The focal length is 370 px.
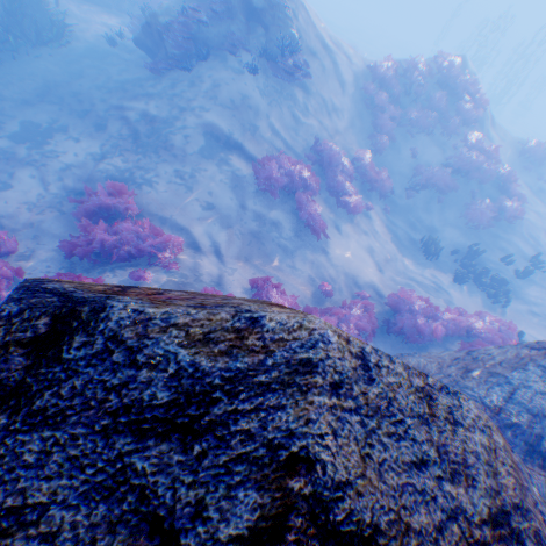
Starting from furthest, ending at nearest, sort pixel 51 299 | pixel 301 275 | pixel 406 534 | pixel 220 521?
pixel 301 275 > pixel 51 299 > pixel 406 534 > pixel 220 521

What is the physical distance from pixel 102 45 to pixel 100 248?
11.6 metres

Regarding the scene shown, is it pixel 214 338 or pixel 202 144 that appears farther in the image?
pixel 202 144

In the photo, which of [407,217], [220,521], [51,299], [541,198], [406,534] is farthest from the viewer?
[541,198]

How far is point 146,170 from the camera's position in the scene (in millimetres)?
10979

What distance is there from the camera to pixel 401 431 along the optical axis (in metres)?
1.53

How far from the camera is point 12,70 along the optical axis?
41.1 ft

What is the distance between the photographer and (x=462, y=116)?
17.3 meters

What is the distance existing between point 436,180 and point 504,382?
1258cm

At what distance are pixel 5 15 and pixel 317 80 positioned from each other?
1166cm

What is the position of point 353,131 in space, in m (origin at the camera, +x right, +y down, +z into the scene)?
(3.36, -5.87, 15.37)

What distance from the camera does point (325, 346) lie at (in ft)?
4.79

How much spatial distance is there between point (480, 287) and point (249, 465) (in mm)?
15954

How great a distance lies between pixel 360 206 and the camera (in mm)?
13257

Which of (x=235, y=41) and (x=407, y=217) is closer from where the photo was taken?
(x=235, y=41)

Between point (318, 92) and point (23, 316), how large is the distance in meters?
15.0

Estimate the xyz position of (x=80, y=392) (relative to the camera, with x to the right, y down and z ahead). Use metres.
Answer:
(-0.64, 0.40, 1.25)

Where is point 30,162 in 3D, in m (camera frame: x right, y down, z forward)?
(-7.01, -3.22, 10.83)

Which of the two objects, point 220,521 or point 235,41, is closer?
point 220,521

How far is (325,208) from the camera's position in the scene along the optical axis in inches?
495

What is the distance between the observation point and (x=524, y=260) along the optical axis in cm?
1606

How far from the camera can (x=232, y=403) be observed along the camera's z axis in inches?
49.7

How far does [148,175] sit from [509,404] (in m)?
10.1
